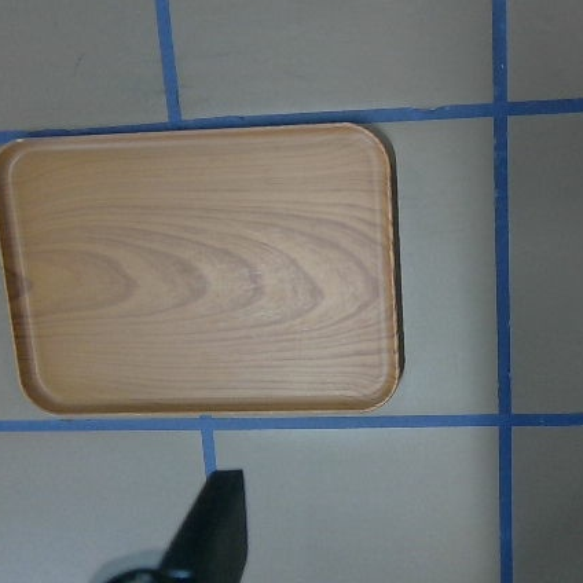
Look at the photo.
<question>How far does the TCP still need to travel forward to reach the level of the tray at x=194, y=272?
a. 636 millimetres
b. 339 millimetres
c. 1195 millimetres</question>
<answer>b.</answer>
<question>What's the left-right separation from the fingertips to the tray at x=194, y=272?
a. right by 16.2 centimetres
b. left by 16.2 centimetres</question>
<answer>b.</answer>
